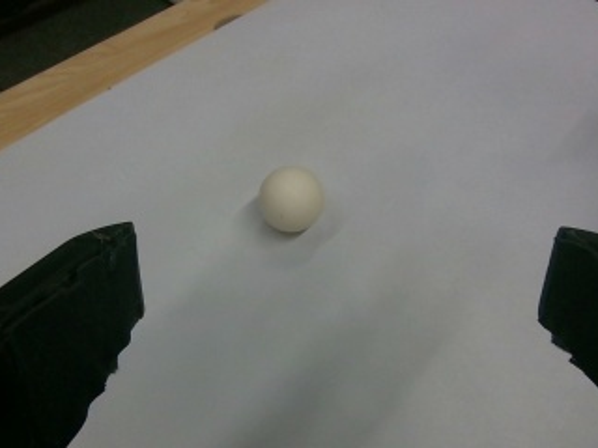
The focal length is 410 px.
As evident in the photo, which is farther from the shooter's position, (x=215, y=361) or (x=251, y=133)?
(x=251, y=133)

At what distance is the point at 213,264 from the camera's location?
0.249m

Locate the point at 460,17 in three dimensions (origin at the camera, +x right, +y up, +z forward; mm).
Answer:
(157, 200, 389)

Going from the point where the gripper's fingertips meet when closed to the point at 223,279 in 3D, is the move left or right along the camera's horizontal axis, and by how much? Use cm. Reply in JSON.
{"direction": "left", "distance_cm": 5.6}

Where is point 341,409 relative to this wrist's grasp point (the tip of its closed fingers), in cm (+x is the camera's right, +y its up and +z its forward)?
(1.0, -8.6, 8.9)

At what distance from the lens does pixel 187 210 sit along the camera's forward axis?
0.889 ft

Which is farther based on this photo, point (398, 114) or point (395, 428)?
point (398, 114)

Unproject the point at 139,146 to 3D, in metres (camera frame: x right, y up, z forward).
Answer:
(-0.119, 0.058, 0.303)

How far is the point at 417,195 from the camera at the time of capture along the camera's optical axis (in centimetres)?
27.4

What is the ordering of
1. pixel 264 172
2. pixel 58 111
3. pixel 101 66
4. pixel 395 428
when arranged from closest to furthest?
1. pixel 395 428
2. pixel 264 172
3. pixel 58 111
4. pixel 101 66

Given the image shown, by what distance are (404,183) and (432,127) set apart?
6.2 centimetres

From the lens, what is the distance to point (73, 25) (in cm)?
159.1

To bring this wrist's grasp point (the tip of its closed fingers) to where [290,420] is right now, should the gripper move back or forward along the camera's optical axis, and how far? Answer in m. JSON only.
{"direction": "forward", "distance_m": 0.087}

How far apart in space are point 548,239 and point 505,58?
186 millimetres

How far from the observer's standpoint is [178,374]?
21.3 cm

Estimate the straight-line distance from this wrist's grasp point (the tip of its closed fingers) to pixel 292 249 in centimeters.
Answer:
14.1

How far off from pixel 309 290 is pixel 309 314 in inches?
0.58

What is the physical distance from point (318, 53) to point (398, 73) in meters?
0.074

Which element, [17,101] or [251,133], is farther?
[17,101]

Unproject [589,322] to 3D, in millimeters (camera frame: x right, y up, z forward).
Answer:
(53, -18, 72)

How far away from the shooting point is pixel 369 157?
293mm

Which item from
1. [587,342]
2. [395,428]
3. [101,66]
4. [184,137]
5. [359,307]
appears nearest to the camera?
[587,342]

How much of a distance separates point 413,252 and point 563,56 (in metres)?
0.255

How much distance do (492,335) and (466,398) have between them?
39mm

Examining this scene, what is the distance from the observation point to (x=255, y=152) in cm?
29.8

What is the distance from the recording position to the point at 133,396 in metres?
0.207

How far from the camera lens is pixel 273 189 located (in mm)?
236
